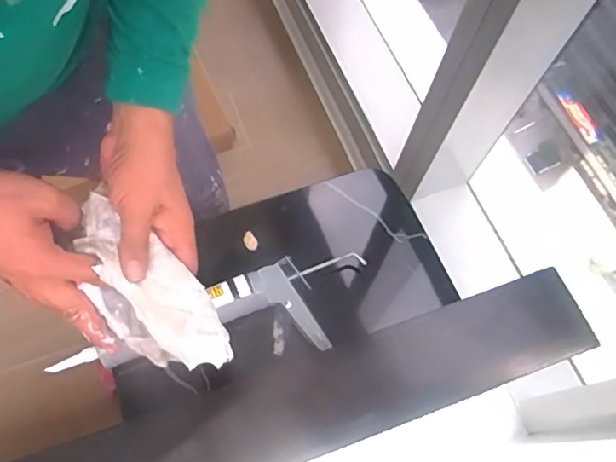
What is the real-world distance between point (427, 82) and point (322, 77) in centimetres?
30.4

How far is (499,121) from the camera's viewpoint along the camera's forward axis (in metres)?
1.143

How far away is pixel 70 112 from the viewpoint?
0.585 m

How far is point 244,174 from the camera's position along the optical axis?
1.516 meters

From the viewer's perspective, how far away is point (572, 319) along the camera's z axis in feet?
1.974

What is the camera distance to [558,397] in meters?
0.901

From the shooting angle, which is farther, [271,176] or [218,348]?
[271,176]

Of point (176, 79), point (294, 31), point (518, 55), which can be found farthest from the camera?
point (294, 31)

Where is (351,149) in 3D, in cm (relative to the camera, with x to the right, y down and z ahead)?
(12.1, -23.1, 148.3)

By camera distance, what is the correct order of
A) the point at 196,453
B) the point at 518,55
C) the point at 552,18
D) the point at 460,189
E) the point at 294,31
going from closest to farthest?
the point at 196,453
the point at 552,18
the point at 518,55
the point at 460,189
the point at 294,31

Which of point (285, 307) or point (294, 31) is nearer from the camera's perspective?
point (285, 307)

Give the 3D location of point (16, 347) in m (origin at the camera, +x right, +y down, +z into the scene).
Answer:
(-0.733, 0.293, 1.249)

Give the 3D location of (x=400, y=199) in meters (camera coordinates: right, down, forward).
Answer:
(0.147, -0.051, 0.839)

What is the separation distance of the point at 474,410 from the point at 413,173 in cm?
50.6

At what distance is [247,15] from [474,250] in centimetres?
102.2

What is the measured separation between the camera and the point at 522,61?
1.047 m

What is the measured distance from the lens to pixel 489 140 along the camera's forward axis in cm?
118.3

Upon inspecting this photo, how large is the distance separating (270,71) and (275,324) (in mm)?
1123

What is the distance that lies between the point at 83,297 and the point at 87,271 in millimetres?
32

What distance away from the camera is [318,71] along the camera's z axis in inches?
60.48

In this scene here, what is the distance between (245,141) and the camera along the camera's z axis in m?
1.537

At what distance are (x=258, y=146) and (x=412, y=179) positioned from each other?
1.875 ft

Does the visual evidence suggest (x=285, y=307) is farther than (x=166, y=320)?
Yes
